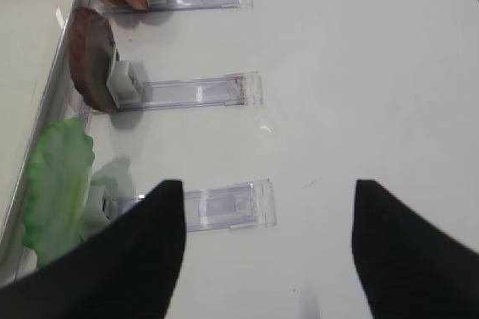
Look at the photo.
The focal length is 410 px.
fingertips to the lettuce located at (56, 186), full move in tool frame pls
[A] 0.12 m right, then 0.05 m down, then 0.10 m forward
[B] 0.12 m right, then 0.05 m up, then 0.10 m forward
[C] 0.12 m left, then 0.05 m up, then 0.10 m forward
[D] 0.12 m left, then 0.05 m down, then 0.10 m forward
D
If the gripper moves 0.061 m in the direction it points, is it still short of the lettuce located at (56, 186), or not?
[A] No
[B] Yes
B
